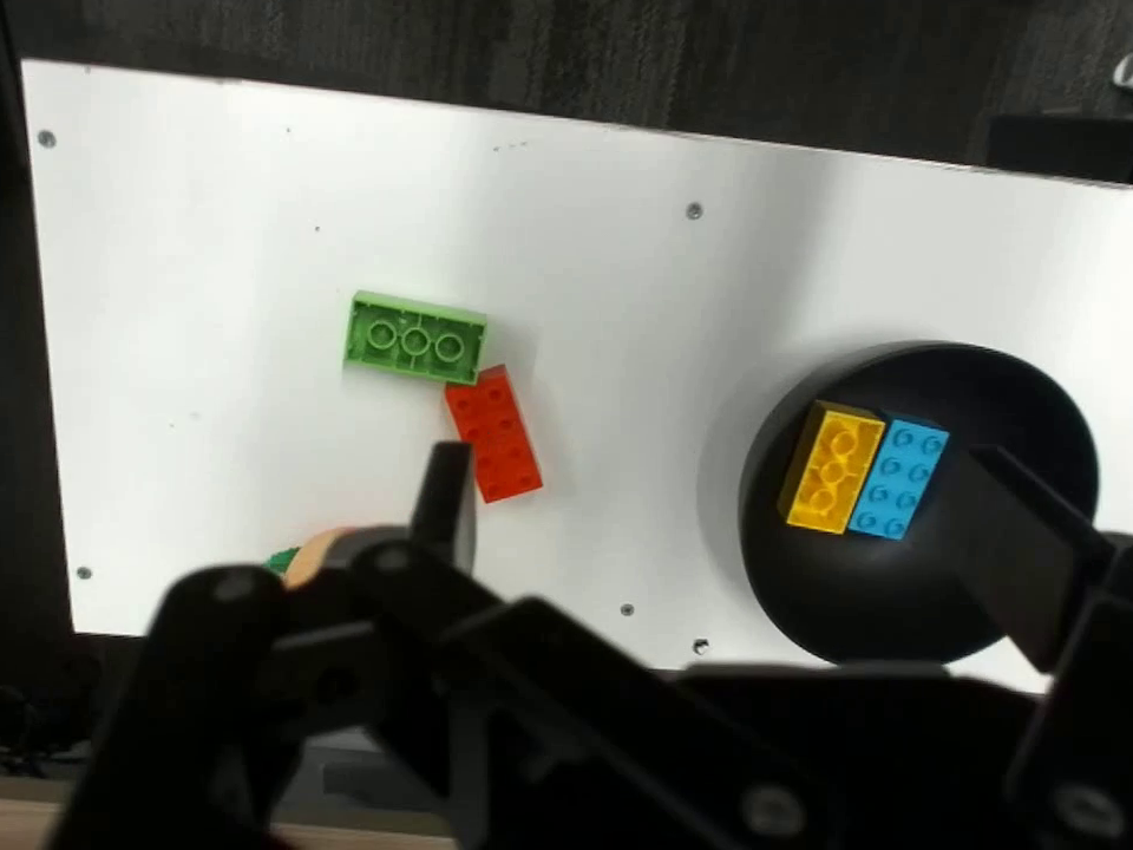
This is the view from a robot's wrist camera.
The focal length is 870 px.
Q1. For my lab report, what is the width of the green block near (410, 338) in millimeters? A rough figure will do.
A1. 35

Q2. What is the depth value of the yellow block near (840, 432) in millimeters? A rough figure will do.
A2. 434

Q3. What is the longest dimension of the green block near (410, 338) in millimeters? A rough figure will do.
A3. 65

Q4. How far do you reckon the green block near (410, 338) is from the blue block near (914, 444) in millimeters? A rough figure will do.
A4. 257

